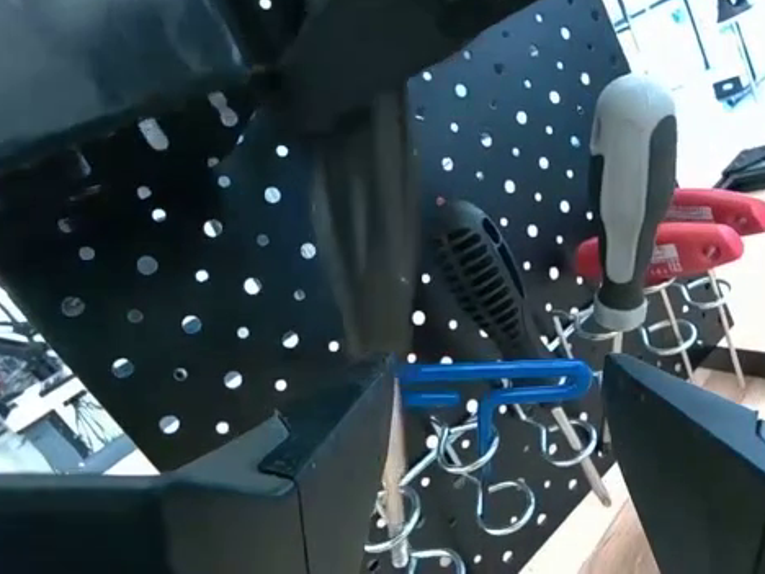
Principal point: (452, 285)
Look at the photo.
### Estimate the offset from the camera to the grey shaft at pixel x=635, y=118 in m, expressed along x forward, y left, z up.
(0.173, -0.060, 0.054)

